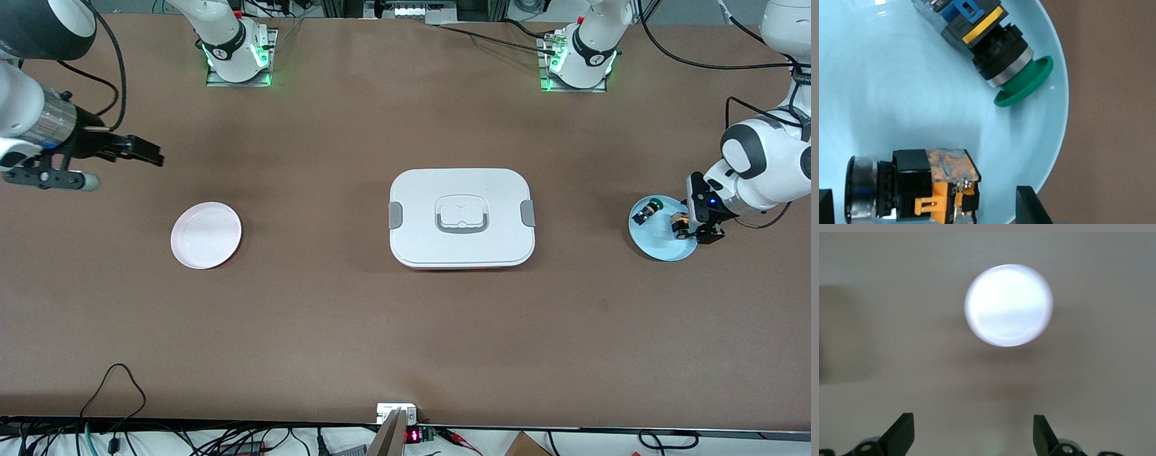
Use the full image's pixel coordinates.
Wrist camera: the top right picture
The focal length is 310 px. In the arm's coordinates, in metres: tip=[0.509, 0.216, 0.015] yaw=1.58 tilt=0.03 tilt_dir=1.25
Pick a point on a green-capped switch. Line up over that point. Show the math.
Green-capped switch: pixel (980, 34)
Where the gripper would land: (926, 194)
Offset right in the image ≈ 0.028 m
Offset up in the image ≈ 0.084 m
Image right, in the arm's axes = (cos(yaw), sin(yaw)) = (cos(1.58), sin(1.58)) = (-0.009, 1.000)
Image up, in the arm's axes = (-sin(yaw), cos(yaw)) = (-1.000, -0.009)
Move = offset right × image right + offset up × image up = 0.028 × (-0.009, 1.000) + 0.084 × (-1.000, -0.009) = (-0.084, 0.027) m
Goal = tip + move = (0.509, 0.216) + (-0.084, 0.027) = (0.425, 0.243) m
Distance to move = √((-0.084)² + 0.027²) = 0.088 m
Lined up before the move (within 0.02 m)? 0.088 ≥ 0.02, so no
